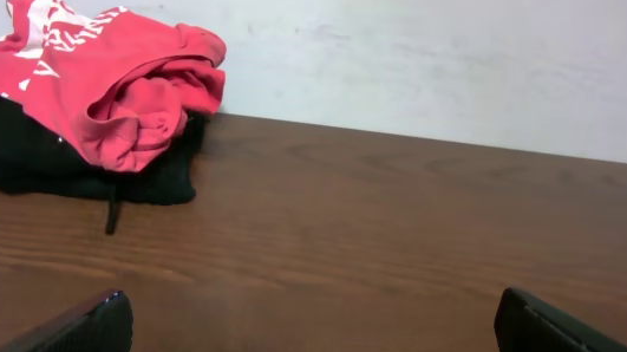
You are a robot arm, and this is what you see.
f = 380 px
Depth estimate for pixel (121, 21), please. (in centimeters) 38.1
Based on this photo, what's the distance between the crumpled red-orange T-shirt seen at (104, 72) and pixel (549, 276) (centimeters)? 47.7
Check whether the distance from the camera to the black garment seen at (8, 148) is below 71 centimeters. Yes.
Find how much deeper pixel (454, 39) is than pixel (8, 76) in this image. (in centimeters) 22.8
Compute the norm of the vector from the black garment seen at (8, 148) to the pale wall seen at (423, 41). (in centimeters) 53.2
